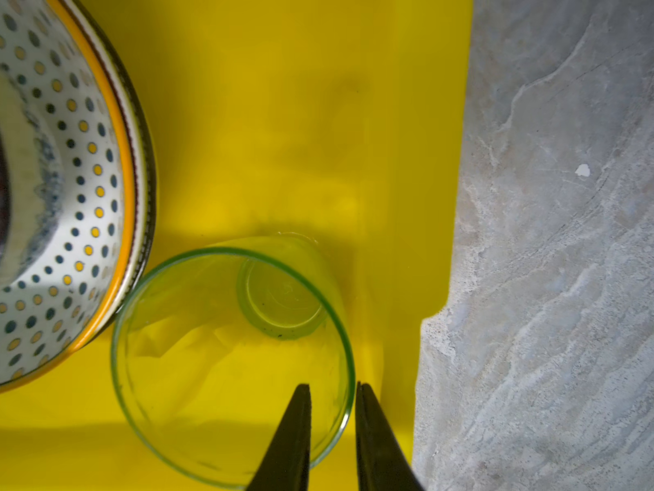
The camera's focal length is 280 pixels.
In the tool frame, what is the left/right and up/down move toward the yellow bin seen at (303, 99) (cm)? 1.5 centimetres to the left; 8.4 centimetres up
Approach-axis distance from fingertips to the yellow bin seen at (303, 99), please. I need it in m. 0.119 metres
